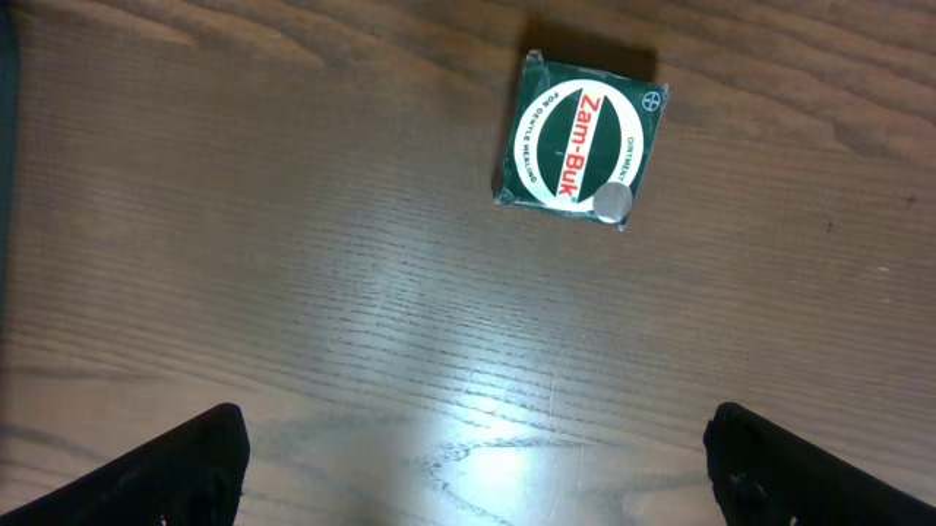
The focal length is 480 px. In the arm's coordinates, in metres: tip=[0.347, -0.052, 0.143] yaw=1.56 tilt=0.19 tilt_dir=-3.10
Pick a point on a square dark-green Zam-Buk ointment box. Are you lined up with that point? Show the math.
Square dark-green Zam-Buk ointment box: pixel (587, 116)
Spot straight below the gripper: (474, 252)
Error right in the image ≈ 0.046 m
Error up in the image ≈ 0.067 m
Image right, in the arm's axes = (cos(yaw), sin(yaw)) = (cos(1.56), sin(1.56)) = (0.011, 1.000)
Image up, in the arm's axes = (-sin(yaw), cos(yaw)) = (-1.000, 0.011)
Move = error right × image right + error up × image up = 0.046 × (0.011, 1.000) + 0.067 × (-1.000, 0.011) = (-0.066, 0.047) m
New position = tip + move = (0.347, -0.052) + (-0.066, 0.047) = (0.281, -0.005) m
Length of the move = √((-0.066)² + 0.047²) = 0.081 m
Lined up (within 0.02 m)? 0.081 ≥ 0.02, so no
